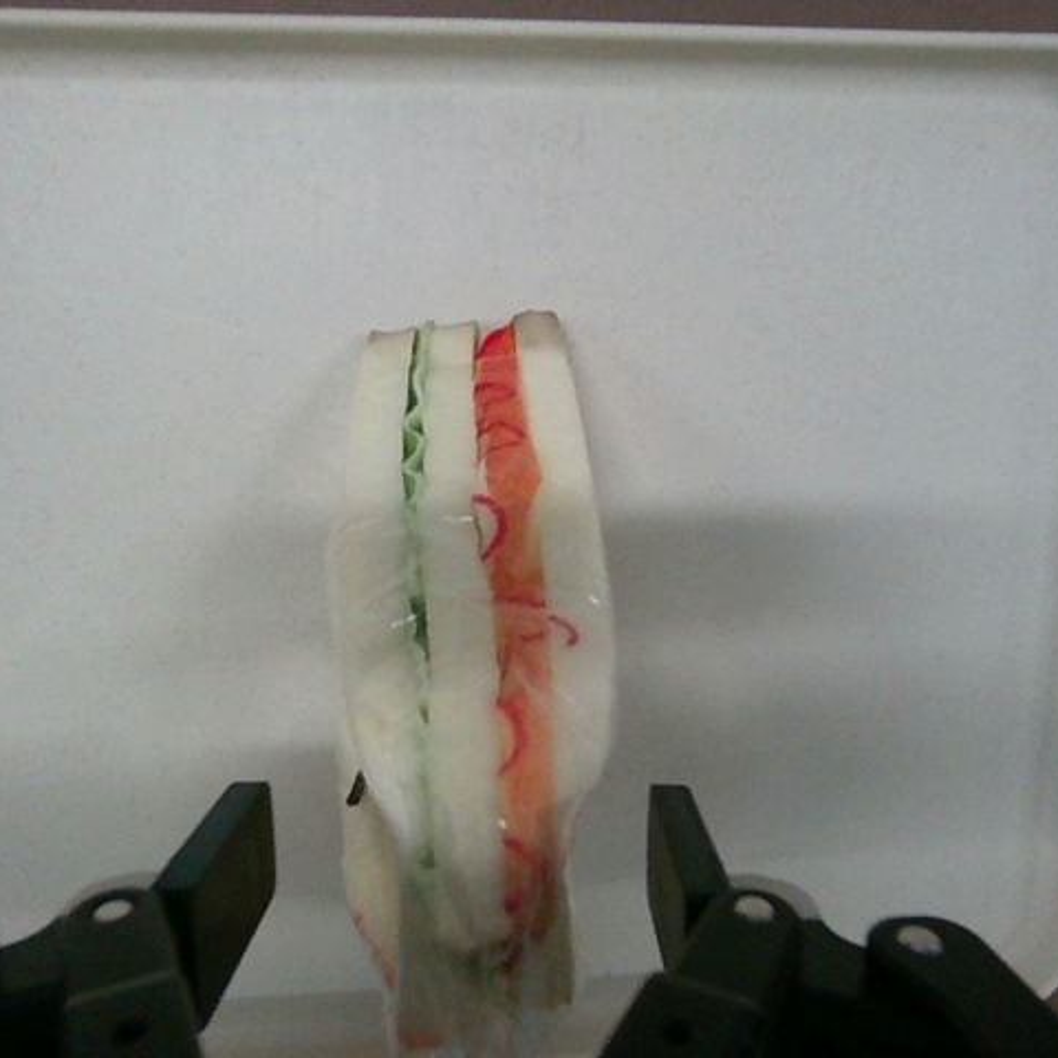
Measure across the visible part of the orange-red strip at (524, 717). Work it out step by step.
Actual size ≈ 12.4 cm
Endpoints: (502, 327), (537, 932)
Size in the image = √((537 − 502)² + (932 − 327)²) = 606 px
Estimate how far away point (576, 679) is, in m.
0.150
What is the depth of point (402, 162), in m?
0.200
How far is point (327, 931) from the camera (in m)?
0.234
